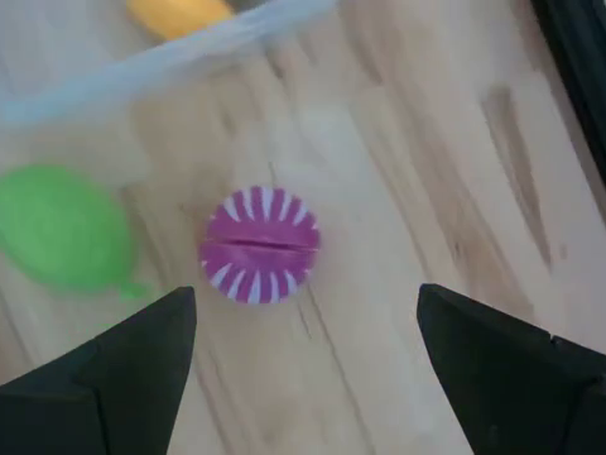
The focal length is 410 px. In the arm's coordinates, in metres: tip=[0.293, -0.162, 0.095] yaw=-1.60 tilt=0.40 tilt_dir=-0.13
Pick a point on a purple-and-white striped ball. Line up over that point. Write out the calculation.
Purple-and-white striped ball: pixel (260, 245)
Going straight down, the gripper lands at: (286, 278)
Offset right in the image ≈ -0.011 m
Offset up in the image ≈ 0.015 m
Image right, in the arm's axes = (cos(yaw), sin(yaw)) = (cos(-1.60), sin(-1.60)) = (-0.029, -1.000)
Image up, in the arm's axes = (-sin(yaw), cos(yaw)) = (1.000, -0.029)
Move = offset right × image right + offset up × image up = -0.011 × (-0.029, -1.000) + 0.015 × (1.000, -0.029) = (0.015, 0.011) m
Target = tip + move = (0.293, -0.162) + (0.015, 0.011) = (0.308, -0.151) m
Length of the move = √(0.015² + 0.011²) = 0.019 m
Lined up before moving (within 0.02 m)? 0.019 < 0.02, so yes
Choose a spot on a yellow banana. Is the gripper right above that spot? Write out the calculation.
Yellow banana: pixel (173, 25)
Going straight down, the gripper lands at: (286, 278)
Offset right in the image ≈ -0.052 m
Offset up in the image ≈ 0.115 m
Image right, in the arm's axes = (cos(yaw), sin(yaw)) = (cos(-1.60), sin(-1.60)) = (-0.029, -1.000)
Image up, in the arm's axes = (-sin(yaw), cos(yaw)) = (1.000, -0.029)
Move = offset right × image right + offset up × image up = -0.052 × (-0.029, -1.000) + 0.115 × (1.000, -0.029) = (0.117, 0.049) m
Target = tip + move = (0.293, -0.162) + (0.117, 0.049) = (0.410, -0.113) m
Length of the move = √(0.117² + 0.049²) = 0.127 m
Lined up (within 0.02 m)? 0.127 ≥ 0.02, so no
